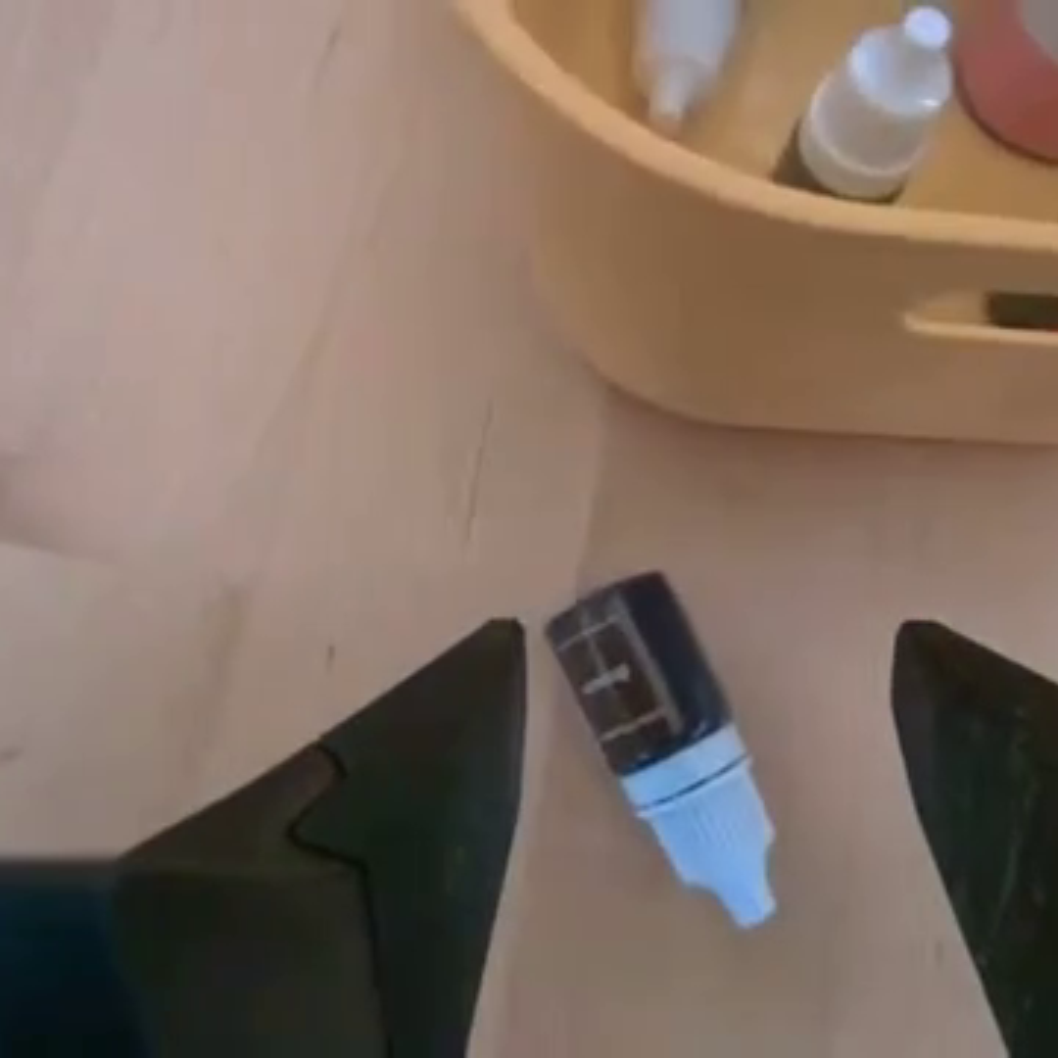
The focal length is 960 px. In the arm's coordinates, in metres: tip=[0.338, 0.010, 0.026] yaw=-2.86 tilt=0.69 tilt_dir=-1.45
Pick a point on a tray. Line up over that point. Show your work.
Tray: pixel (947, 280)
Going straight down, the gripper lands at: (679, 717)
Gap right in the picture ≈ 0.016 m
Gap up in the picture ≈ 0.035 m
Picture right, in the arm's axes = (cos(yaw), sin(yaw)) = (cos(-2.86), sin(-2.86)) = (-0.961, -0.278)
Picture up, in the arm's axes = (-sin(yaw), cos(yaw)) = (0.278, -0.961)
Move = gap right × picture right + gap up × picture up = 0.016 × (-0.961, -0.278) + 0.035 × (0.278, -0.961) = (-0.006, -0.038) m
Target = tip + move = (0.338, 0.010) + (-0.006, -0.038) = (0.332, -0.028) m
Distance to move = √((-0.006)² + (-0.038)²) = 0.038 m
Lined up before the move (within 0.02 m)? 0.038 ≥ 0.02, so no
